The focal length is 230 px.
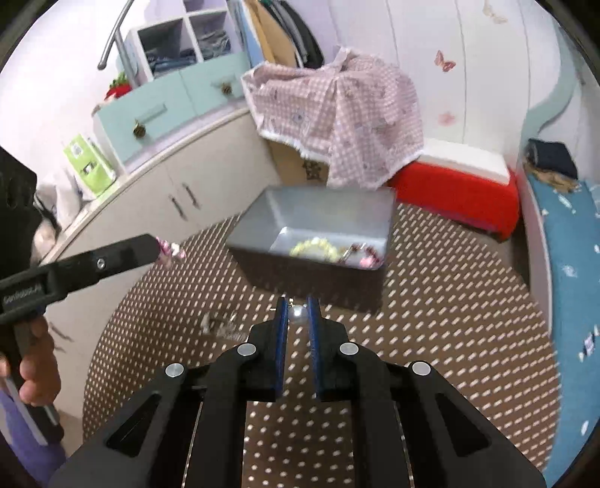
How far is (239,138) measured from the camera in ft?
2.963

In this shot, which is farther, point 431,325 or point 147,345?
point 147,345

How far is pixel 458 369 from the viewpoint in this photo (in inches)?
5.27

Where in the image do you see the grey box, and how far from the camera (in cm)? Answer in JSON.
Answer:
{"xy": [300, 270], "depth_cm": 18.5}

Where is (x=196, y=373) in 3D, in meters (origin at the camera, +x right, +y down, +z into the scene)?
(-0.035, 0.044, 0.069)

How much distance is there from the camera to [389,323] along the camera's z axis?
18.3cm

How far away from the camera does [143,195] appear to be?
2.193ft

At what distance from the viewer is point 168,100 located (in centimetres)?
67.8

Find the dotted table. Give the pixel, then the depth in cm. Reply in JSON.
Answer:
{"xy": [450, 319], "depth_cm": 16.6}

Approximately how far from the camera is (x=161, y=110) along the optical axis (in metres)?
0.675

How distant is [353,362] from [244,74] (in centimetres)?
109.0

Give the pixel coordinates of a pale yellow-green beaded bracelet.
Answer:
[314,249]

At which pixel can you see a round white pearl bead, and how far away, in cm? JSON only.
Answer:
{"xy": [299, 314], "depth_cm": 12.4}

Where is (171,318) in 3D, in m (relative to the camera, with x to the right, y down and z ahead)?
(-0.150, 0.082, 0.247)

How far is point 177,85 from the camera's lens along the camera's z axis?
0.672m

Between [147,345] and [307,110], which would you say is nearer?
[147,345]

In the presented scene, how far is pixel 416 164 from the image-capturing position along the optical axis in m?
1.016

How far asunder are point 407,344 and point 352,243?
124 mm

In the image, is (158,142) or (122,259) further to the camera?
(158,142)

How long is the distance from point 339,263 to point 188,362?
17.9 centimetres

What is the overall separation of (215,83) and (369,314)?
42.63 inches
